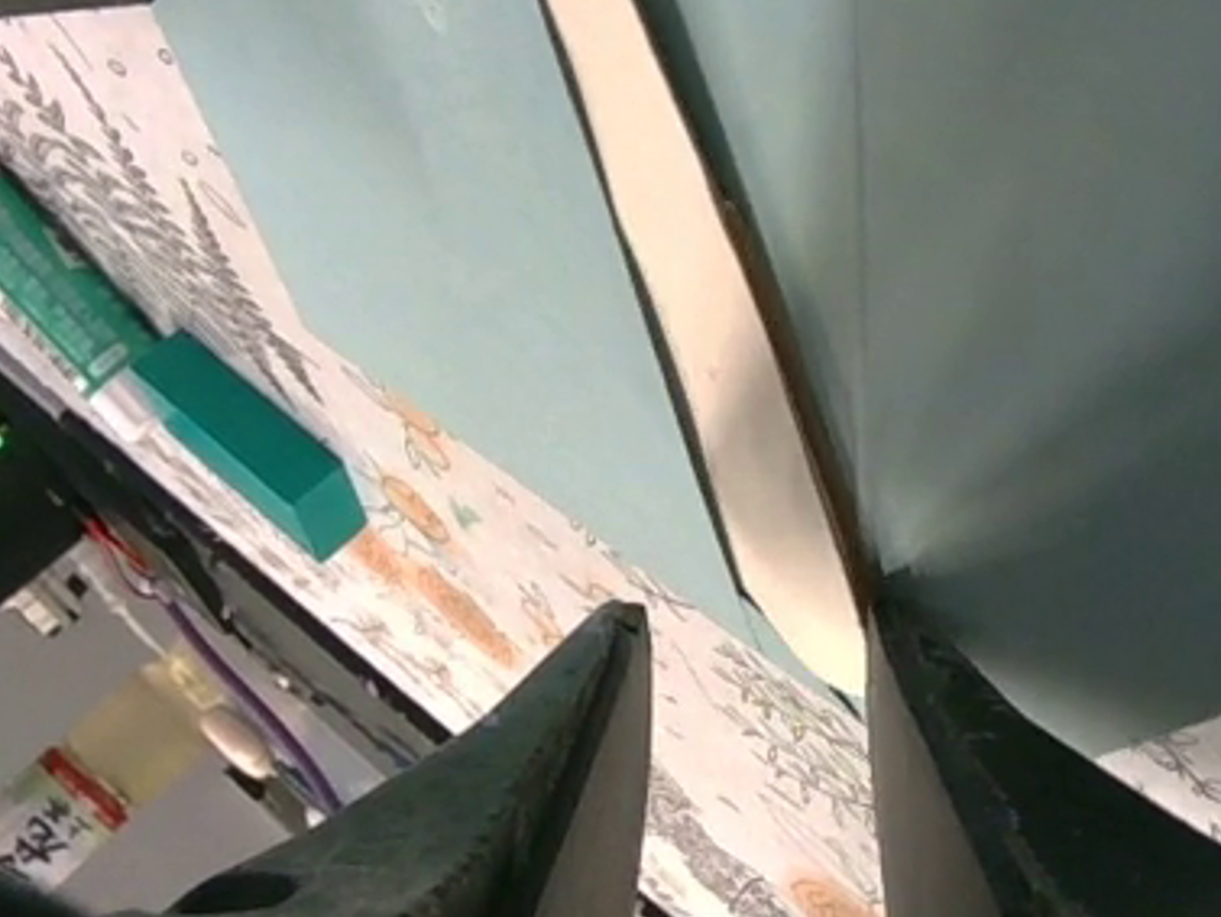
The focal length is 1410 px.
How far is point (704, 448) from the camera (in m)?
0.154
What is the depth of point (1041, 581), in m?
0.126
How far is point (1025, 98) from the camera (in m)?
0.088
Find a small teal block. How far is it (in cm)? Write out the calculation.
Pixel: (231, 422)
Opposite edges: (147, 350), (354, 532)
Apparent size = √((354 − 147)² + (532 − 350)²) = 276 px
Actual size ≈ 5.6 cm
Depth = focal length × actual size ÷ apparent size = 1410 × 5.6 ÷ 276 = 28.6 cm
